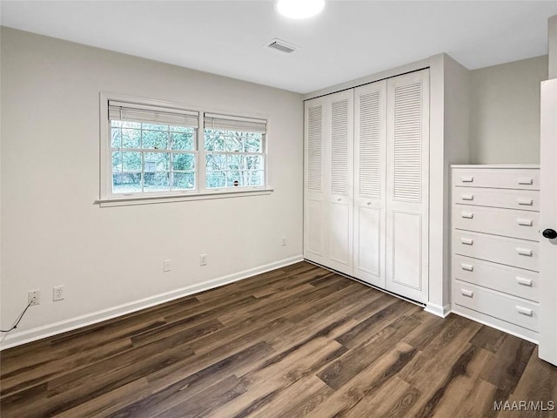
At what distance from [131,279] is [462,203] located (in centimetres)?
331

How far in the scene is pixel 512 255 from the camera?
2.53m

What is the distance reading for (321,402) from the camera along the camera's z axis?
179cm

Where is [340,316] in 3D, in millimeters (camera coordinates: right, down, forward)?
(601, 1038, 2844)

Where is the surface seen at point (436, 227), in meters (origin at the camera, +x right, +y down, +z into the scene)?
(1.54, 0.18, 2.87)

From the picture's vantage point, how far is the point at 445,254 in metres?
2.88

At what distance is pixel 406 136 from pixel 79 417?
346cm

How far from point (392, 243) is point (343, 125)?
62.4 inches

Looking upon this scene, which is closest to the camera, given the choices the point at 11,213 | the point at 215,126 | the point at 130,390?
the point at 130,390

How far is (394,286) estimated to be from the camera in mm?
3305

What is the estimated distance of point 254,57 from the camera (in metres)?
2.85

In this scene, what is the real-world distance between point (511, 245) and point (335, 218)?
1918 millimetres

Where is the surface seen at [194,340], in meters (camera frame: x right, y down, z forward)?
(-0.70, 1.09, 2.45)

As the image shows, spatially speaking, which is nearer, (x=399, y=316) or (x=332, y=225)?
(x=399, y=316)

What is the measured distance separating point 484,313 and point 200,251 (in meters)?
2.92

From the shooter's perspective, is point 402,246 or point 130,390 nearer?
point 130,390

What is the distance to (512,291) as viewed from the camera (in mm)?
2539

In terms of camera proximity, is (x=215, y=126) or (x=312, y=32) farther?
(x=215, y=126)

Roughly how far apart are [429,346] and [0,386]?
306 cm

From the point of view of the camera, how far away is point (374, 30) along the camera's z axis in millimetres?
2312

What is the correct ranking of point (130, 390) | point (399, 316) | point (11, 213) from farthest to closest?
point (399, 316), point (11, 213), point (130, 390)

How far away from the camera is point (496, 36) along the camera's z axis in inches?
94.3

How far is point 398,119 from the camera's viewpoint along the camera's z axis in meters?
3.16
